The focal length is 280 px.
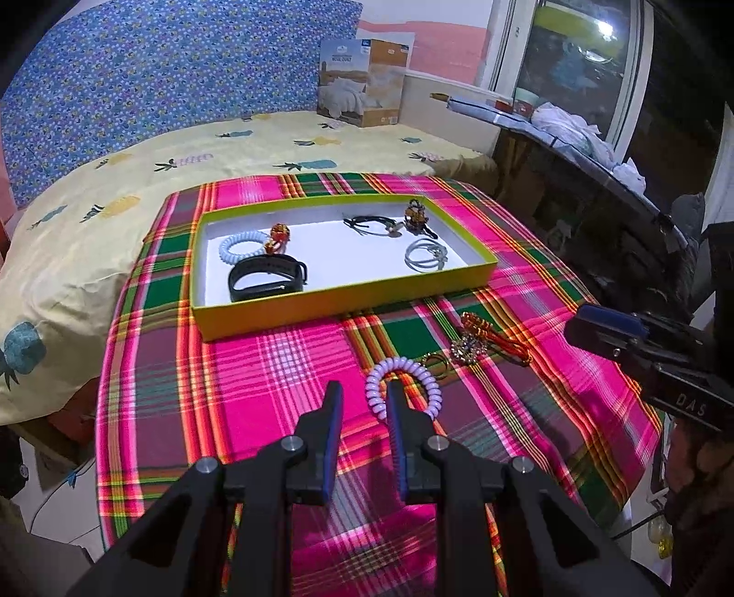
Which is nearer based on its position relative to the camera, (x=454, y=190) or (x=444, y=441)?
(x=444, y=441)

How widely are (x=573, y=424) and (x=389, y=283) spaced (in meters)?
0.20

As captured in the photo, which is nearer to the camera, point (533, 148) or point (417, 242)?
point (417, 242)

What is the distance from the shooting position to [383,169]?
0.71 metres

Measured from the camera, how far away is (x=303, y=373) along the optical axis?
0.18 m

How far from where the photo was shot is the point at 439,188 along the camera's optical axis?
465 millimetres

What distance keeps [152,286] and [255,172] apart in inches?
19.99

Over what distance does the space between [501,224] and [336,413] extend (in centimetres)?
43.7

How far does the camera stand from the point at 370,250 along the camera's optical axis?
0.946 feet

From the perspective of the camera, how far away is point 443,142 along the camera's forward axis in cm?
118.4

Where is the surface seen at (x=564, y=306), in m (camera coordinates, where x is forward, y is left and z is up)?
(0.294, -0.258, 0.012)

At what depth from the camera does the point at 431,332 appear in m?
0.23

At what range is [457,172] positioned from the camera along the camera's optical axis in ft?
2.97

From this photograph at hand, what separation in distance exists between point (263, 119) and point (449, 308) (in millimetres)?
1404

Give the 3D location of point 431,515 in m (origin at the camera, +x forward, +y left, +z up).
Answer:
(0.128, -0.039, -0.113)

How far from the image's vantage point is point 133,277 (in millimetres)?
211

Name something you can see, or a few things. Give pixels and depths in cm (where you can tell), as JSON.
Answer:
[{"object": "red beaded cord", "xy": [496, 335]}, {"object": "black band", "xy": [269, 278]}, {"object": "white coil bracelet", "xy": [241, 246]}, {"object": "lilac coil bracelet", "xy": [404, 386]}, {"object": "cluttered shelf", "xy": [574, 138], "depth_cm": 48.8}, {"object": "grey bracelet", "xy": [427, 255]}]

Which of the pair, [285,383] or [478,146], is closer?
[285,383]
